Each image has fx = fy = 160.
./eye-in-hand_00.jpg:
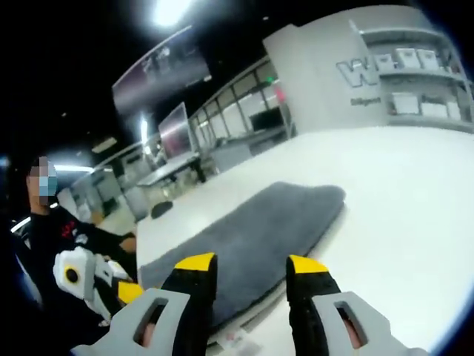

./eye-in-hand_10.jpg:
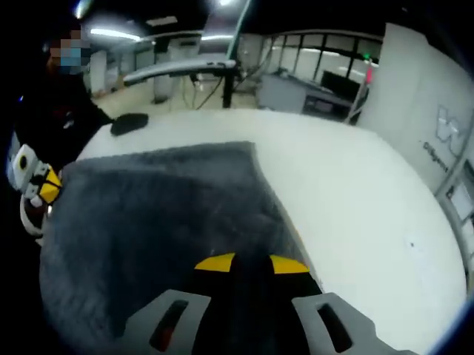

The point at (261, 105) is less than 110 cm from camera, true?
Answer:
No.
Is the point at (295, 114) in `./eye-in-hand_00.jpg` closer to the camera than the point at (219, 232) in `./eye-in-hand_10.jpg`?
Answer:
No.
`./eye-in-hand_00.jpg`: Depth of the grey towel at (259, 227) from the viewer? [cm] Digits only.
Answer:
22.6
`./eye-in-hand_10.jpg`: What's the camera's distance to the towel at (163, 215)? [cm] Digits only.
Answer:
13.4
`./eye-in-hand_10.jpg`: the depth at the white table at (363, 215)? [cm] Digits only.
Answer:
18.3
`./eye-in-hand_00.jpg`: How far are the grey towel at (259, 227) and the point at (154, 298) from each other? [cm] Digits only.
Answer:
19.0
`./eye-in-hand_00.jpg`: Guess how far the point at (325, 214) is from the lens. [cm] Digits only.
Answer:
19.6
